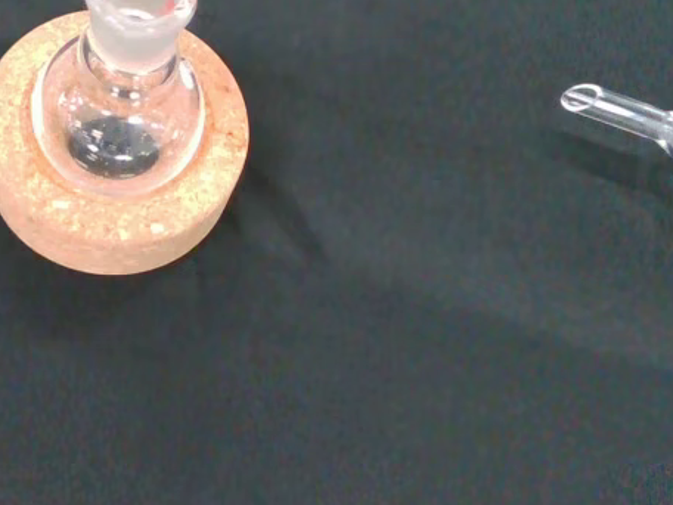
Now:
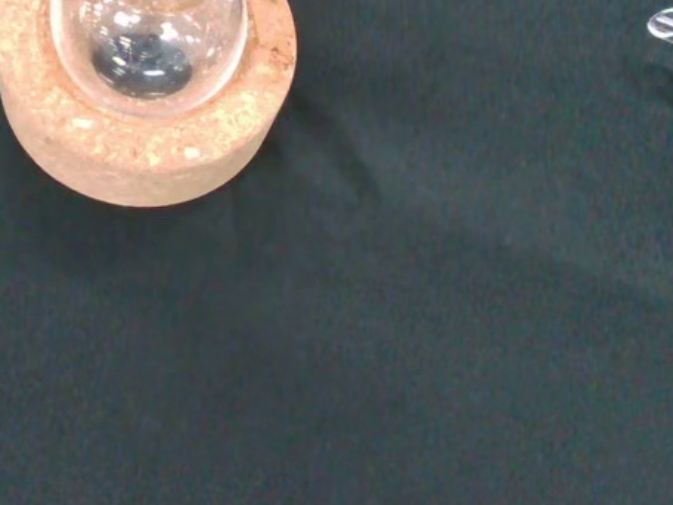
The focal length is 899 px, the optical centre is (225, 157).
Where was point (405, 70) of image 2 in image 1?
[347, 144]
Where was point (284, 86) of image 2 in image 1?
[238, 166]
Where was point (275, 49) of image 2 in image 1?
[229, 133]
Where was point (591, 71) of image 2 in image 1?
[512, 141]
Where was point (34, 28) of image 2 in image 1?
[17, 121]
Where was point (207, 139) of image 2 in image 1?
[171, 215]
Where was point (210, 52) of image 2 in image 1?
[174, 135]
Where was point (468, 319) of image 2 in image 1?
[407, 368]
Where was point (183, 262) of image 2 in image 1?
[152, 323]
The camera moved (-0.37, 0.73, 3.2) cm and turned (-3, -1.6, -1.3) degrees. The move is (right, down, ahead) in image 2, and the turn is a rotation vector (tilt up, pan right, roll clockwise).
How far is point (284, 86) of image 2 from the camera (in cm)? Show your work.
Same point in image 1: (238, 166)
Lens distortion: small
Corrected for the turn = (238, 166) rotated by (3, 1.6, 1.3) degrees = (263, 119)
Shift in y = 119 - 86 = 33 px
Pixels from centre = 119 - 157 = -38 px
Depth = (focal length * move down - pixels from centre * move ahead) / shift = (899 * 0.73 - (-38) * 3.2) / 33 = (656.27 - (-121.6)) / 33 = 777.87 / 33 = 23.6 cm
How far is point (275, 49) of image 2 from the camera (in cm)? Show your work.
Same point in image 1: (229, 133)
Lens distortion: small
Corrected for the turn = (229, 133) rotated by (3, 1.6, 1.3) degrees = (255, 86)
Shift in y = 86 - 49 = 37 px
Pixels from centre = 86 - 157 = -71 px
Depth = (focal length * move down - pixels from centre * move ahead) / shift = (899 * 0.73 - (-71) * 3.2) / 37 = (656.27 - (-227.2)) / 37 = 883.47 / 37 = 23.9 cm
